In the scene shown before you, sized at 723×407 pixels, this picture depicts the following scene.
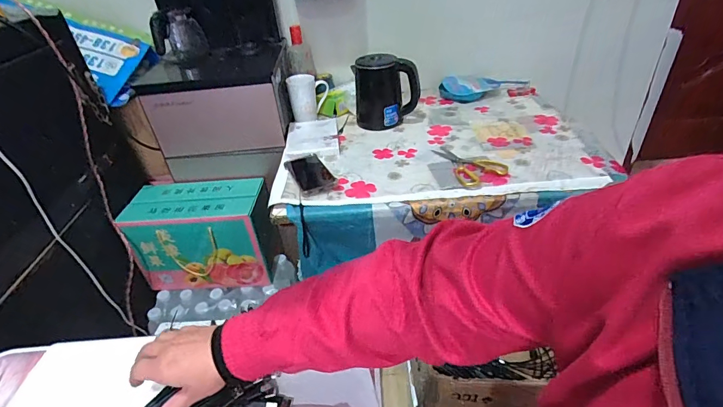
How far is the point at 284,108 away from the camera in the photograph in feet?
3.297

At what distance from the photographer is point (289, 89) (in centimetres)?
104.6

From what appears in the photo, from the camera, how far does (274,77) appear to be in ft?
3.298

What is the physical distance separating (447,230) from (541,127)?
72.6 cm

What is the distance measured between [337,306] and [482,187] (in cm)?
49.3

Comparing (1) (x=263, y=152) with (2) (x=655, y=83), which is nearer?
(1) (x=263, y=152)

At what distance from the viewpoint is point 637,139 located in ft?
5.065

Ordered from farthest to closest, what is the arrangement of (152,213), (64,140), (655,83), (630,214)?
1. (655,83)
2. (152,213)
3. (64,140)
4. (630,214)

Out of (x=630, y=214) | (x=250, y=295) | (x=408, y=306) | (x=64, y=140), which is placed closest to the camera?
(x=630, y=214)

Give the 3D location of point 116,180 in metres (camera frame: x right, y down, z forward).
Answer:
(-0.576, -0.054, 0.920)

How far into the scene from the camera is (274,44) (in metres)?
1.066

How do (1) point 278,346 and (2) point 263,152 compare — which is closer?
(1) point 278,346

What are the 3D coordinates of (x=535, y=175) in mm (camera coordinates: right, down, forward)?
(363, -58, 813)

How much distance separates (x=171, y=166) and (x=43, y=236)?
0.346 meters

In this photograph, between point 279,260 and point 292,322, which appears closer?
point 292,322

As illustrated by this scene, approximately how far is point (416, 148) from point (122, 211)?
710mm

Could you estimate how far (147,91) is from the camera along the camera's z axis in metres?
0.883

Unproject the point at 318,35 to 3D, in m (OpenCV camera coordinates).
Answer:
(-0.122, -0.480, 1.118)

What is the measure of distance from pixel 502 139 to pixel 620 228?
0.755 meters

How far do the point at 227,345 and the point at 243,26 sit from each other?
894mm

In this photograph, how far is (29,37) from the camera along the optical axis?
2.326 ft

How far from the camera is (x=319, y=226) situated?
0.781 metres

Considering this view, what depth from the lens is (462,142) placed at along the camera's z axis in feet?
3.081
